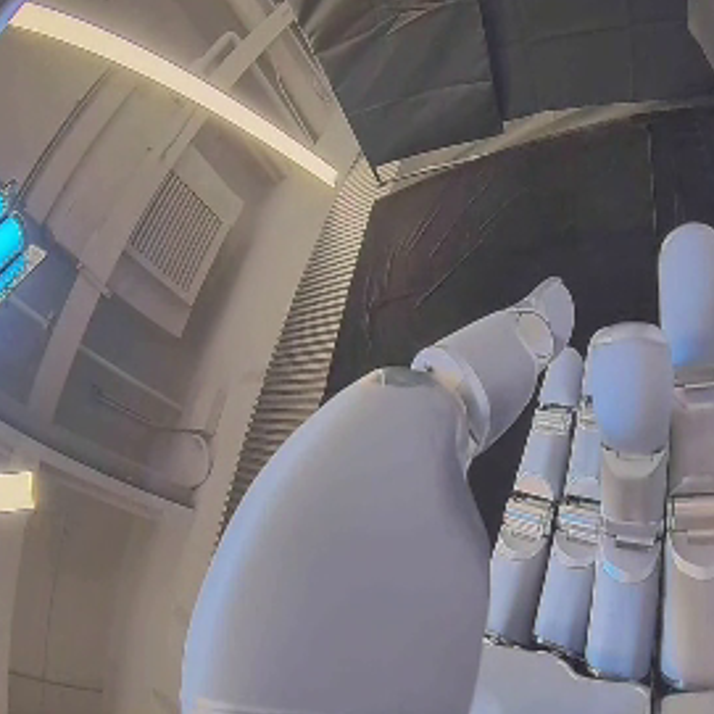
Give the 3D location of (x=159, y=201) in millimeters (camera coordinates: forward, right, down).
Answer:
(2213, -1313, -822)

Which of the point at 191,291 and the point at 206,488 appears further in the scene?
the point at 191,291

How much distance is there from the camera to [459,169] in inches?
53.34

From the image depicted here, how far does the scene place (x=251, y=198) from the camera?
2804 millimetres

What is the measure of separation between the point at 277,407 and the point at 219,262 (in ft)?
4.58

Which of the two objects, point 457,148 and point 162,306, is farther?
point 162,306

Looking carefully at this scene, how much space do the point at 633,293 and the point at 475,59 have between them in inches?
31.59

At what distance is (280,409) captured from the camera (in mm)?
1642

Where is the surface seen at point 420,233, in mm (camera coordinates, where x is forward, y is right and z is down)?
(1336, 227, -381)

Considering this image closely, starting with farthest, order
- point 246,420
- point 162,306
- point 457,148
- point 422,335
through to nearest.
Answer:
1. point 162,306
2. point 246,420
3. point 457,148
4. point 422,335

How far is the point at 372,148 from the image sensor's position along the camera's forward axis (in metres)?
1.50

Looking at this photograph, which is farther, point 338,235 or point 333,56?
point 338,235

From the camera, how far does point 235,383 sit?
212.6cm

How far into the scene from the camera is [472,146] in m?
1.37

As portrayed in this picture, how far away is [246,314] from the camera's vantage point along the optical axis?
2372 mm

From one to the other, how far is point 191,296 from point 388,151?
1.66 meters

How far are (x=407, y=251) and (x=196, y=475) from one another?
1.57 m

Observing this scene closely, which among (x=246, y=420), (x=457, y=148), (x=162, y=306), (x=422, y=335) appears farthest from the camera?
(x=162, y=306)

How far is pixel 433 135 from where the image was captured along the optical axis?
1326mm

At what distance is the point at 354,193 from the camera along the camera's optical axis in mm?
2009

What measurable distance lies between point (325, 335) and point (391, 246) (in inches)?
16.60

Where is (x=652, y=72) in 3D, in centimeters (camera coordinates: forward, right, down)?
(75.2, 83.0, -77.2)

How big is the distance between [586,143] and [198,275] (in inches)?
94.31
